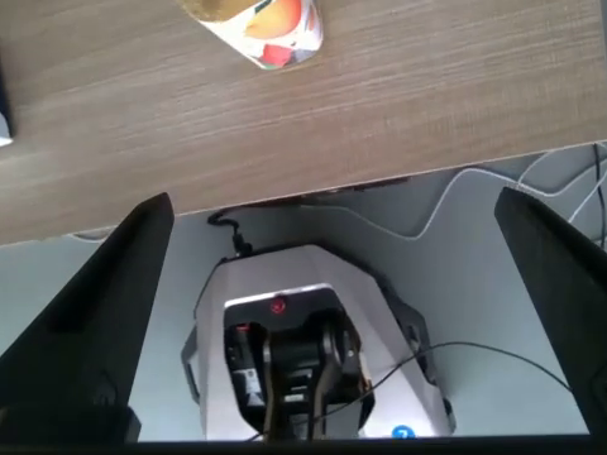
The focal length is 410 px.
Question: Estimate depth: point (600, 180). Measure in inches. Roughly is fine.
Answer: Around 34 inches.

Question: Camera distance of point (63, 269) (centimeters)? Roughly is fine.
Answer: Around 126 centimeters.

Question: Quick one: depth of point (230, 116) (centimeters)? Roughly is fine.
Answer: Around 36 centimeters.

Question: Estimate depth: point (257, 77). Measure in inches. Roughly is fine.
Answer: Around 14 inches.

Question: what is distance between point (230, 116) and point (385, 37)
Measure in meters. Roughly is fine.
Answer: Around 0.14 meters.

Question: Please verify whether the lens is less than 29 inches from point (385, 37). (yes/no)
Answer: Yes.

